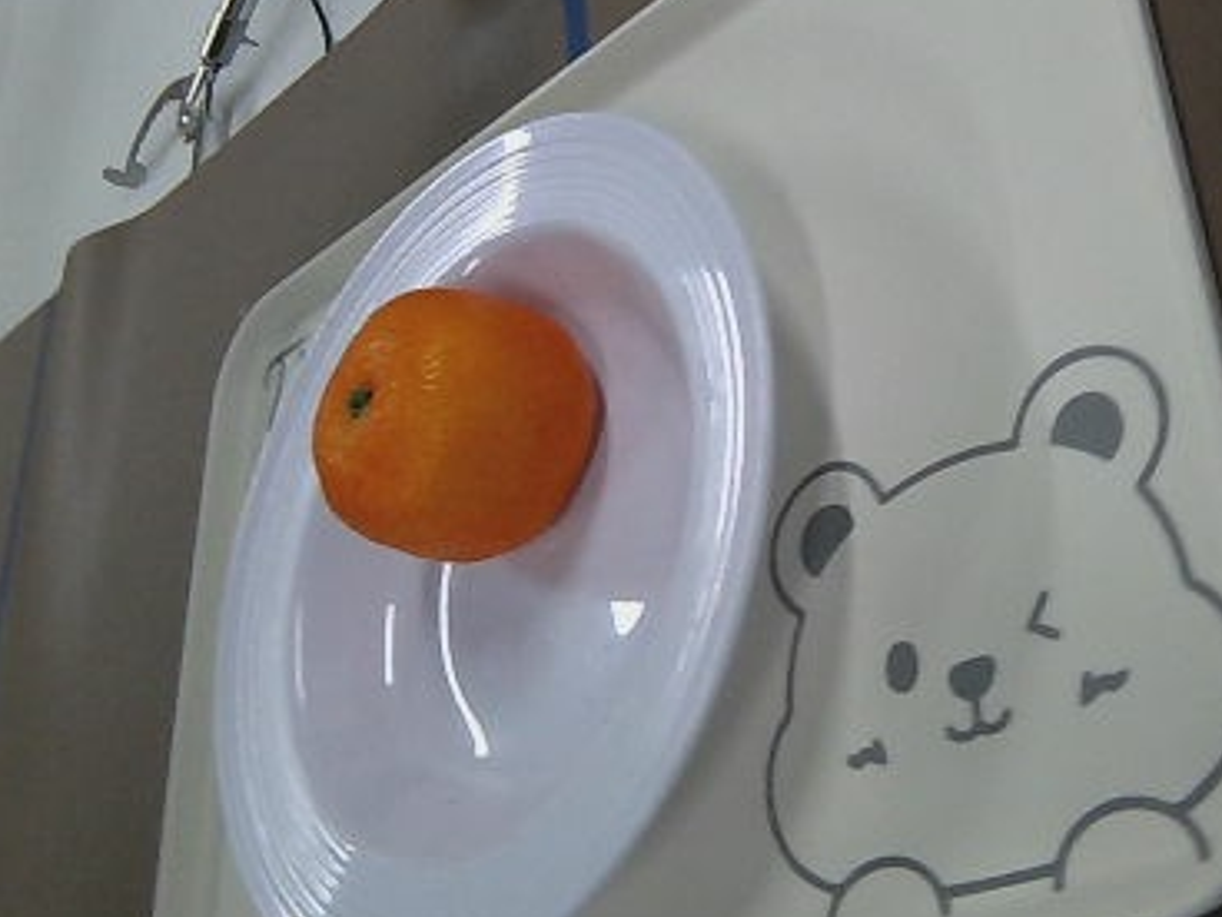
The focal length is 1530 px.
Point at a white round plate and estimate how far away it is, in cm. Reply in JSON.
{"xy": [486, 782], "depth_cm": 40.2}
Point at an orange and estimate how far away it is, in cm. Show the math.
Location: (453, 426)
Opposite edges: (401, 550), (517, 296)
Apparent size = √((517 - 401)² + (550 - 296)²) = 279 px
True size ≈ 7.2 cm
Distance = focal length · true size / apparent size = 1530 · 7.2 / 279 = 39.5 cm
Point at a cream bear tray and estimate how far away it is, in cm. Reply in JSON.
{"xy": [1087, 157], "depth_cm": 32.8}
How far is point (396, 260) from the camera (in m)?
0.468
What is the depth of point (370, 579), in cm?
45.6
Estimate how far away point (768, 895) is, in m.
0.326
